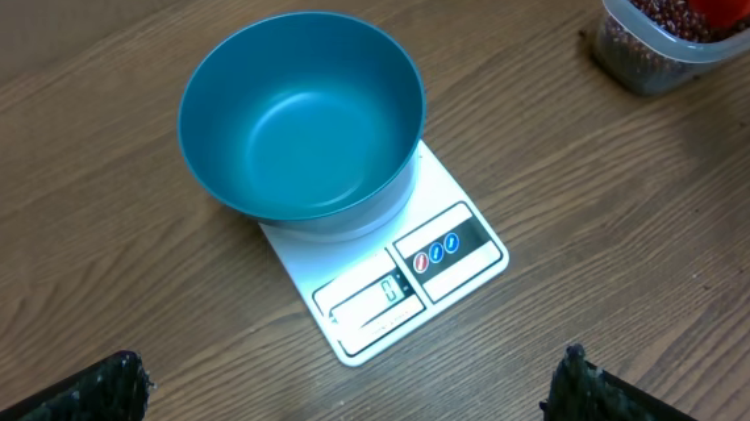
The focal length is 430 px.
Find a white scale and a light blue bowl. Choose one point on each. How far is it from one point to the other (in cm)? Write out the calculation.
White scale: at (380, 279), depth: about 32.5 cm
Light blue bowl: at (301, 117), depth: about 35.6 cm
Difference across the image: about 14.5 cm
Depth difference = 35.6 - 32.5 = 3.1 cm
Straight-line distance = sqrt(difference across the image^2 + depth difference^2) = sqrt(14.5^2 + 3.1^2) = 14.8 cm
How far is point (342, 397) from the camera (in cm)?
31.3
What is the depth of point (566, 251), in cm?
34.2
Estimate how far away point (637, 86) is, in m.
0.379
